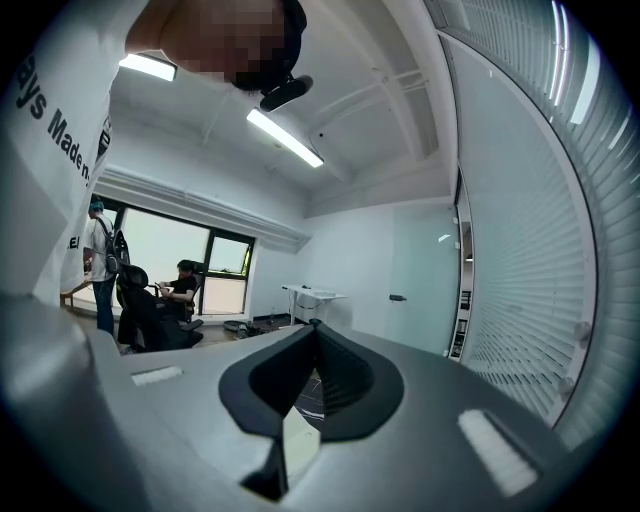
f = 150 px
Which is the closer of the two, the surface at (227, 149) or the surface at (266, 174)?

The surface at (227, 149)

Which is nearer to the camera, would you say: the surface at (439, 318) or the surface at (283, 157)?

The surface at (439, 318)

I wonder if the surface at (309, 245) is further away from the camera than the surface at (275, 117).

Yes

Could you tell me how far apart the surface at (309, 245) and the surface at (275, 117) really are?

255 centimeters

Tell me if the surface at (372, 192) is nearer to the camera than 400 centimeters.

Yes

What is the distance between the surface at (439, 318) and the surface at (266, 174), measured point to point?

393 centimeters

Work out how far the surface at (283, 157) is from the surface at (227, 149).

111 centimeters

